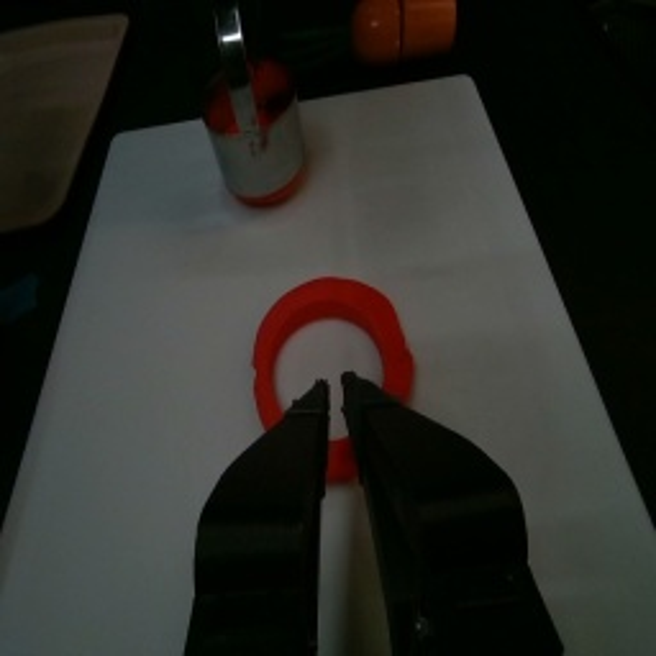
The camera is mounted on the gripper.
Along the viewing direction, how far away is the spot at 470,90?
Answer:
~0.270m
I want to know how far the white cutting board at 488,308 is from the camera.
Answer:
~0.193m
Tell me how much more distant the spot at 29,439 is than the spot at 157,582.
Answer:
~0.032m
